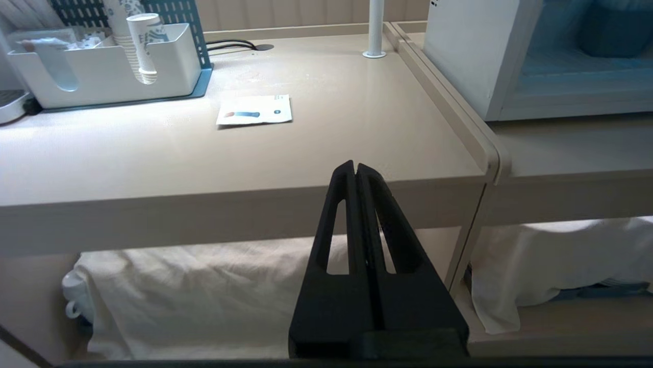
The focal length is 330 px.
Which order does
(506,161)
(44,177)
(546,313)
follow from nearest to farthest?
(506,161) → (44,177) → (546,313)

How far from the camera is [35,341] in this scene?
26.34 inches

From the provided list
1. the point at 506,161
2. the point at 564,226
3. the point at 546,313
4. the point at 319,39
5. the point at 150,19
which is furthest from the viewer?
the point at 319,39

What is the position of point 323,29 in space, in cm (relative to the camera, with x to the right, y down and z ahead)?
(-0.6, -45.0, 93.8)

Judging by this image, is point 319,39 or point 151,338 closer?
point 151,338

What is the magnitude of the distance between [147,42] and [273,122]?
27.5 cm

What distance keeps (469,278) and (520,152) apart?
19.04 inches

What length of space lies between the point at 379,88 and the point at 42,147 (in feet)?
1.90

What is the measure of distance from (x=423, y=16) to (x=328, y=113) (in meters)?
0.59

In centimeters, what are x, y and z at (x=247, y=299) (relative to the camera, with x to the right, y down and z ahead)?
(-17.2, 24.2, 72.9)

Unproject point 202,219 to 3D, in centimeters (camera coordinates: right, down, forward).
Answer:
(-16.5, 4.0, 44.4)

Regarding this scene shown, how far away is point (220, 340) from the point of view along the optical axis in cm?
76.4

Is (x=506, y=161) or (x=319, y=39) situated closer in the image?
(x=506, y=161)

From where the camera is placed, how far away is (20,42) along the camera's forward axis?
0.56m

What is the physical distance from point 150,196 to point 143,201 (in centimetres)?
1.2

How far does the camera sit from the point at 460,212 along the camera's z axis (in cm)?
47.5

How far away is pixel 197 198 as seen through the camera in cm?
42.0

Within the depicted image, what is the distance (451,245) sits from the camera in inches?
21.50

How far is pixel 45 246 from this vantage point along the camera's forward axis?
46.3cm

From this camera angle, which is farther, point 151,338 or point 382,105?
point 151,338

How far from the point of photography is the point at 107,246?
0.47 m

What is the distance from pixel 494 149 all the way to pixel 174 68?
555 millimetres

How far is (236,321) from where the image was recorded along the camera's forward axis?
0.75 meters
